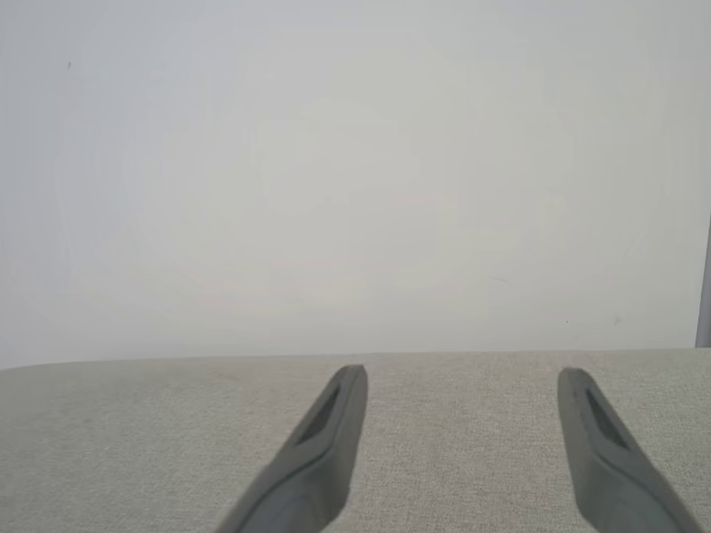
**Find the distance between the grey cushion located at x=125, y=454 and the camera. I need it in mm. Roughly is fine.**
Close to 390 millimetres.

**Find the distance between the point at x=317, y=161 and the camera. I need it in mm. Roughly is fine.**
Close to 612 millimetres.

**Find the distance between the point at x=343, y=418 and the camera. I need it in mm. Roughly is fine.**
Close to 93 millimetres.

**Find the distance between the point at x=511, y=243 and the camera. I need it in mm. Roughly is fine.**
Close to 584 millimetres.

